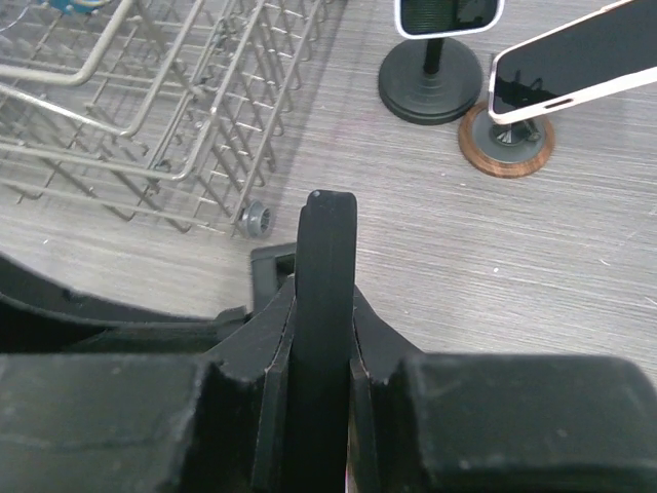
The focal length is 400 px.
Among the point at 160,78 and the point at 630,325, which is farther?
the point at 630,325

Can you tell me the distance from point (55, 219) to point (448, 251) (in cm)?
41.3

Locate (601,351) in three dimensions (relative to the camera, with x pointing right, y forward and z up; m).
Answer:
(0.227, 0.333, -0.088)

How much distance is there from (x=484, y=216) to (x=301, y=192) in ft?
0.593

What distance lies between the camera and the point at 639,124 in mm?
398

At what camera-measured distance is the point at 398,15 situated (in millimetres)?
293

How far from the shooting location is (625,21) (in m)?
0.285

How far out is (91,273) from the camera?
405 millimetres

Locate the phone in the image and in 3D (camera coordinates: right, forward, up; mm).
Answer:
(325, 248), at (-1, 92, 0)

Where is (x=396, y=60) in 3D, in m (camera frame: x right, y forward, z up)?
(0.072, 0.434, 0.202)

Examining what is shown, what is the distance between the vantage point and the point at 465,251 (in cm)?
37.4

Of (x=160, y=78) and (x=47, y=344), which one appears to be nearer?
(x=47, y=344)

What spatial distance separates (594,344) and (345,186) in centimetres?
26.3

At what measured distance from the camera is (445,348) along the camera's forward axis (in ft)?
1.137

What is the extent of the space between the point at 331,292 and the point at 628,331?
14.09 inches

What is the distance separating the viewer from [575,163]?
0.391 metres

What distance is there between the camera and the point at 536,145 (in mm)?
391

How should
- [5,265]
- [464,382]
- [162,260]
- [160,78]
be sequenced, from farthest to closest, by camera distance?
[162,260]
[160,78]
[5,265]
[464,382]
